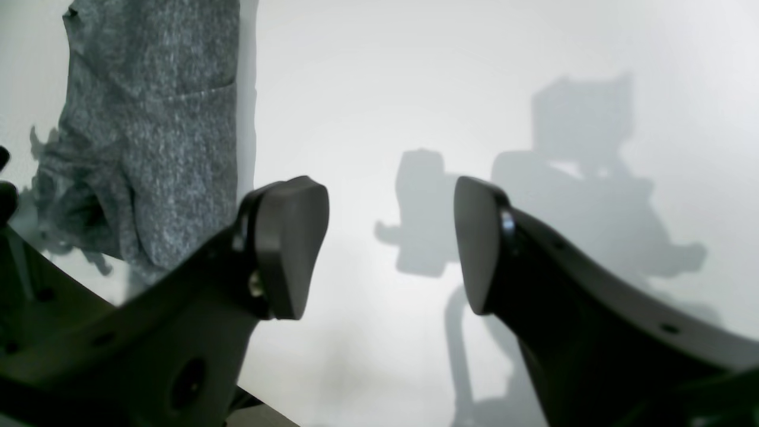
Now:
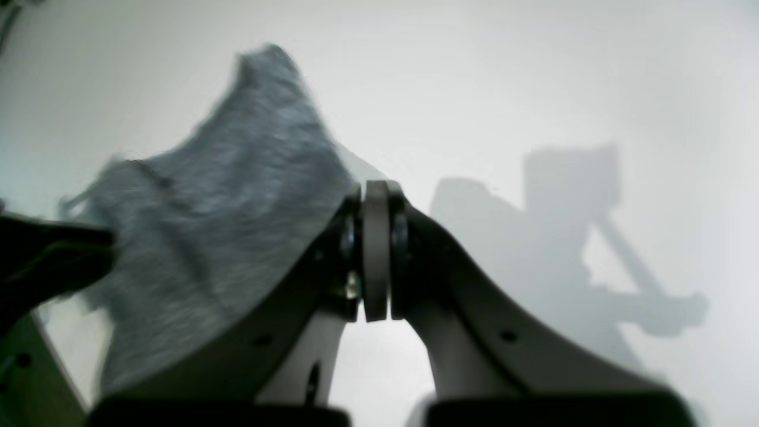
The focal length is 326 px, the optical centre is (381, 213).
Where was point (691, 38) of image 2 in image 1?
out of view
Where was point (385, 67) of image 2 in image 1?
out of view
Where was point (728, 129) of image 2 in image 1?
out of view
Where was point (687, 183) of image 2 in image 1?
out of view
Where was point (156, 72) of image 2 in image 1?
out of view
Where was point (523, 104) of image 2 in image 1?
out of view
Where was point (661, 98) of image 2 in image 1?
out of view
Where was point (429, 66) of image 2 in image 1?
out of view
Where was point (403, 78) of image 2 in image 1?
out of view
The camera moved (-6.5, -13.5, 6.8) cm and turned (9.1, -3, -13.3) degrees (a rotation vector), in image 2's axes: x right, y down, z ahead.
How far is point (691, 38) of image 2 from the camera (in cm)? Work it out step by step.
Match in image 1: out of view, so can't triangulate
Depth: about 20.1 cm
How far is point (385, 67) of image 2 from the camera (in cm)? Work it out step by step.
Match in image 1: out of view, so can't triangulate
Depth: about 25.3 cm
